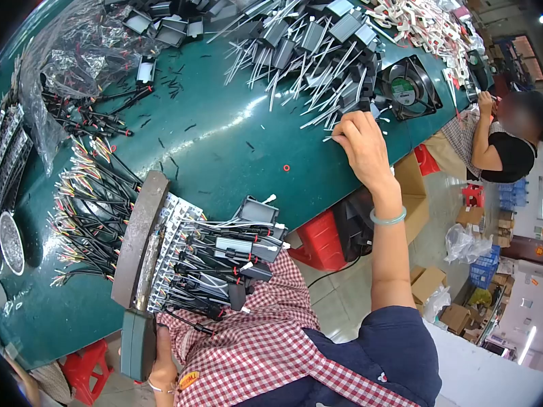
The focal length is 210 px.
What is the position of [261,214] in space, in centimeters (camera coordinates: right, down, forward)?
(-1.4, 1.5, 30.2)

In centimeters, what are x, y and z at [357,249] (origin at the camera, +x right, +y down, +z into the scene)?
(28.0, 15.3, 63.6)

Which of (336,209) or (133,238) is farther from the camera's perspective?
(336,209)

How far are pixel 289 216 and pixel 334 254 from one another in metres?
0.365

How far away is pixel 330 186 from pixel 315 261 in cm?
38.0

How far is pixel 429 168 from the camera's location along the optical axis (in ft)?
2.918

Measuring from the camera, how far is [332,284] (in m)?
1.210

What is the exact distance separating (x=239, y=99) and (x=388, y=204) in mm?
295

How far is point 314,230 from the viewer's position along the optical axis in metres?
0.604

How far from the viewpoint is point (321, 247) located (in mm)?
609

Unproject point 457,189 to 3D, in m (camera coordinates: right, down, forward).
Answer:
(2.031, -0.163, 1.619)

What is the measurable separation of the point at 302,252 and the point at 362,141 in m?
0.538

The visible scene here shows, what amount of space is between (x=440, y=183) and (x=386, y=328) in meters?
2.027

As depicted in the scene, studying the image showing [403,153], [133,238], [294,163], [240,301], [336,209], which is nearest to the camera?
[133,238]

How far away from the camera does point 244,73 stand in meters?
0.290

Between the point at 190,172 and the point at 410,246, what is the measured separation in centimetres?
175.0

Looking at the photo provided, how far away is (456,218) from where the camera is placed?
1.631 m

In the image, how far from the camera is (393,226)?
0.320m

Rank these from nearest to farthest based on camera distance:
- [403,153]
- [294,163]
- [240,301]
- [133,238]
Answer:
[133,238] → [240,301] → [294,163] → [403,153]

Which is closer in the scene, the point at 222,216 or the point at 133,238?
the point at 133,238

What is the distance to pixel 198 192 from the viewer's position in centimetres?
29.1

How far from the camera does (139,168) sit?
26.2 cm
